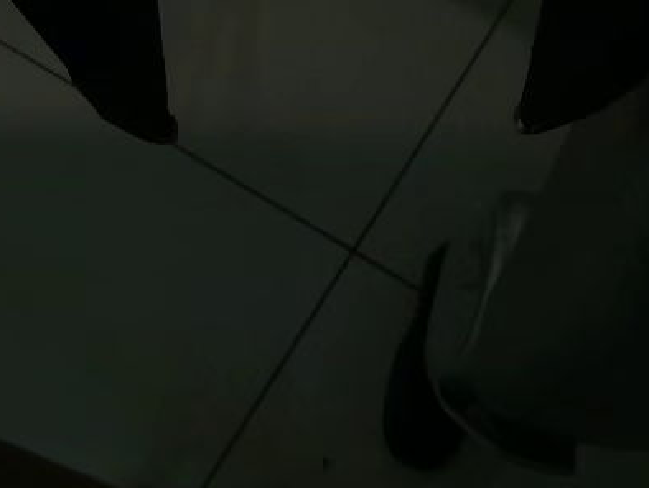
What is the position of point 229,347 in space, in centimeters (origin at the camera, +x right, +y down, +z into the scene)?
(-8.5, 9.2, 58.9)

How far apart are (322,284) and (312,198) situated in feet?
0.27

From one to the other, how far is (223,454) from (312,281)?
0.17m

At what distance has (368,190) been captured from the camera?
0.62 metres

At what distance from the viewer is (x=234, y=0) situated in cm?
67.8

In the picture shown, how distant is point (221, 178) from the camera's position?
0.63 m

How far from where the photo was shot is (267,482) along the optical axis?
21.85 inches

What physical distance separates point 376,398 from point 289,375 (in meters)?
0.08

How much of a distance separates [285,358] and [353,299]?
80 mm

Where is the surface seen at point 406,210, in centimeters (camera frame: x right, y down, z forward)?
(7.5, -3.2, 61.3)

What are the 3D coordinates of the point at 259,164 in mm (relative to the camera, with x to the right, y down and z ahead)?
(-64, -78, 634)

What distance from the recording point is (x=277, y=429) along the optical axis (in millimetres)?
566

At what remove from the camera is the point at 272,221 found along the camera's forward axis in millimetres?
617

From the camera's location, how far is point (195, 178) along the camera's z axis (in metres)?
0.63

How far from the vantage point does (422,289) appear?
59.0cm

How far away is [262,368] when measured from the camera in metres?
0.58
